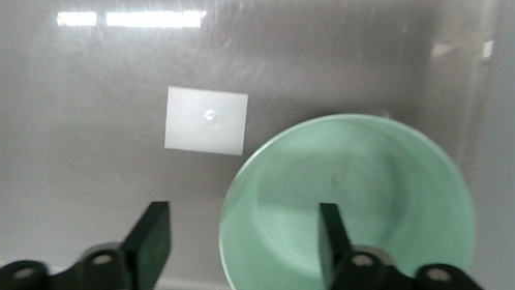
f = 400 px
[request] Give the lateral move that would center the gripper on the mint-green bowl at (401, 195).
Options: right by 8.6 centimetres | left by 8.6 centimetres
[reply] right by 8.6 centimetres
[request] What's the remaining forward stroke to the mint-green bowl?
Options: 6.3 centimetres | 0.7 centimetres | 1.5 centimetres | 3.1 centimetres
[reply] 6.3 centimetres
